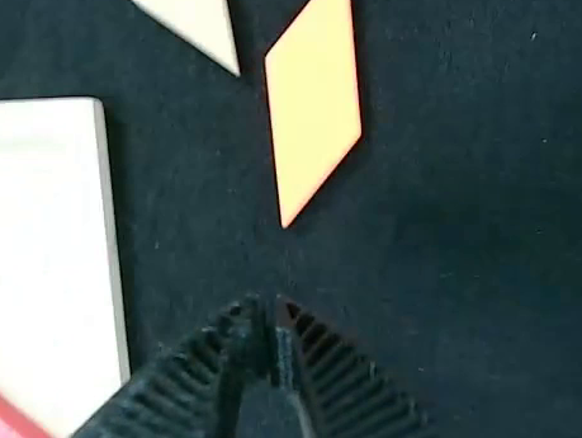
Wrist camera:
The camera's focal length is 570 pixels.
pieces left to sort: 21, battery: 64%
What's the straight distance from the cream triangle at 193,3 over to the spot at 498,236? Answer in a sentence.
The cream triangle at 193,3 and the spot at 498,236 are 11.3 cm apart.

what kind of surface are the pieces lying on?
they're lying on a plain, dark, nearly black surface.

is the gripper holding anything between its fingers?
no, it's empty

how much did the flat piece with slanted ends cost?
can't tell from the photo

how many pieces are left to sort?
21 pieces

